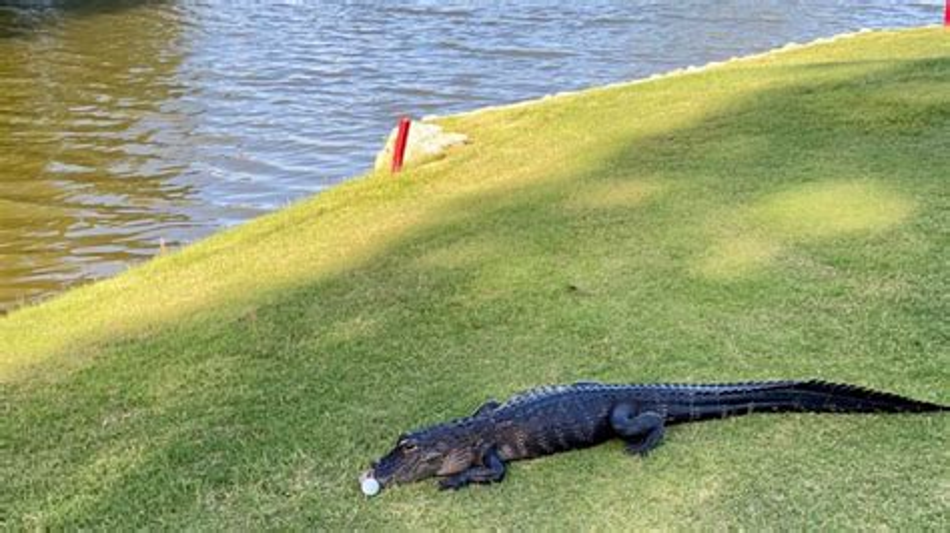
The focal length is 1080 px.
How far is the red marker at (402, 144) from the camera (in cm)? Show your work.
Edge pixels: (405, 116), (394, 172)
True size across the line of sight ≈ 37.3 cm
Size in pixels = √((405 − 394)² + (172 − 116)²) = 57 px
Depth = focal length × true size ÷ size in pixels = 1080 × 37.3 ÷ 57 = 706.7 cm
